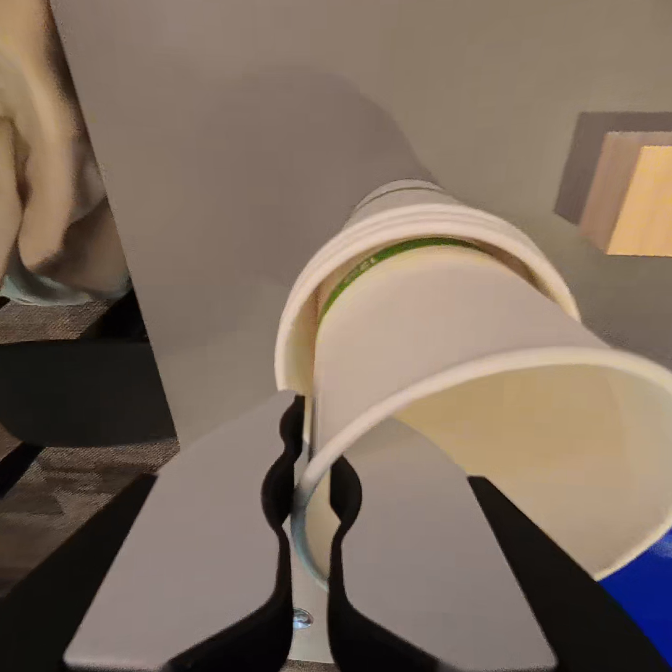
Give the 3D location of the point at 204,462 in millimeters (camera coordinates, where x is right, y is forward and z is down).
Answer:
(-26, 93, 26)

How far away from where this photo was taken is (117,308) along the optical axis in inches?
19.28

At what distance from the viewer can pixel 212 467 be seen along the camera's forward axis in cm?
9.3

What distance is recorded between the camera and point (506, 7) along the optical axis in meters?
0.223

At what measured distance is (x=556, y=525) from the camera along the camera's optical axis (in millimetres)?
135

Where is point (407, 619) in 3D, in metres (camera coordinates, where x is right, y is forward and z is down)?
(0.010, 0.063, 0.040)

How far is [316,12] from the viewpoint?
0.751 ft

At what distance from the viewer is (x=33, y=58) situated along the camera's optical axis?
0.960ft

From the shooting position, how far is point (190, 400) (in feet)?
1.050

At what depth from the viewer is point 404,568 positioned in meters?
0.071

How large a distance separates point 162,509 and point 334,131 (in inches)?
8.06

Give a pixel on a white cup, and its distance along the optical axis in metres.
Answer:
[480, 371], 0.086 metres
